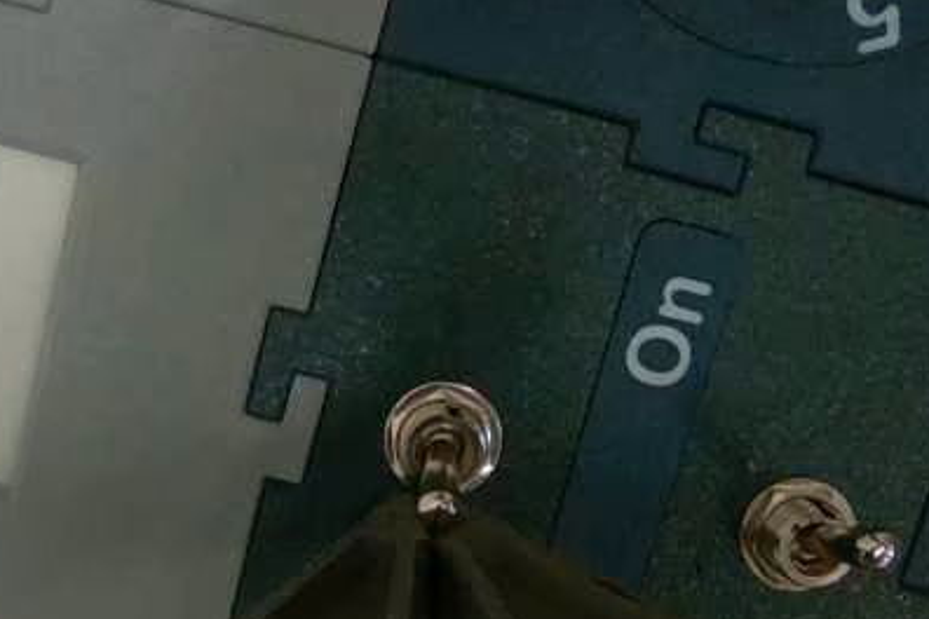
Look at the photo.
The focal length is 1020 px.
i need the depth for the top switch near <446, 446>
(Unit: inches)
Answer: Approx. 5.7 in.
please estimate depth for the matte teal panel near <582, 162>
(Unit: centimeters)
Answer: Approx. 14.1 cm.
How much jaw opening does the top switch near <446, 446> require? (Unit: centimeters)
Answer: Approx. 1.7 cm.
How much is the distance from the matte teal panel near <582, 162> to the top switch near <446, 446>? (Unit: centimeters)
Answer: Approx. 4.4 cm.
